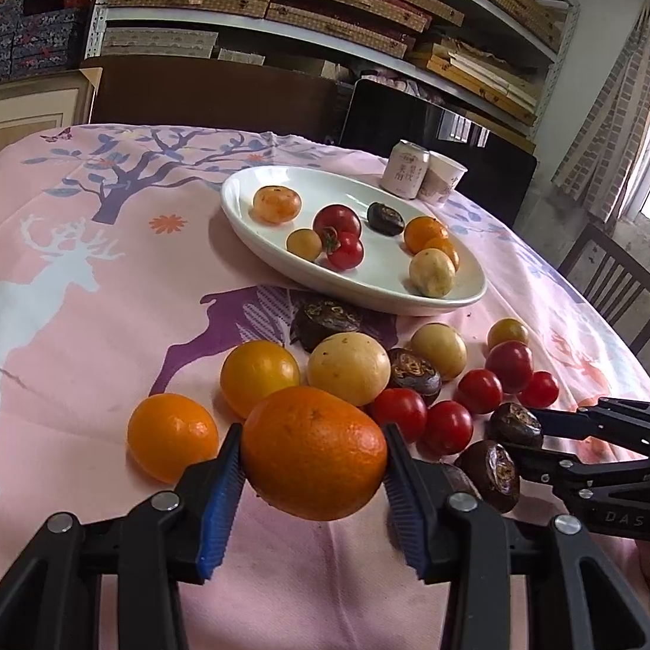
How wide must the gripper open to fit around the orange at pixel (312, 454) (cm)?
4.3 cm
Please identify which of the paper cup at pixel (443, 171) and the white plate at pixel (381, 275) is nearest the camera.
the white plate
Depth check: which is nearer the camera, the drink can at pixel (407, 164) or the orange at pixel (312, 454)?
the orange
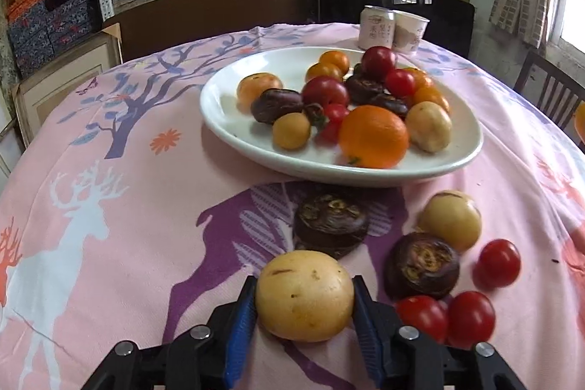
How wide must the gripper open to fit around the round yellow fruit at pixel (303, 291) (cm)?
4.0 cm
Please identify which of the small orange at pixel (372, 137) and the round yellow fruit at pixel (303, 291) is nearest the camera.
the round yellow fruit
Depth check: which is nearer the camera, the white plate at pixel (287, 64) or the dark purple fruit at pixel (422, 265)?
the dark purple fruit
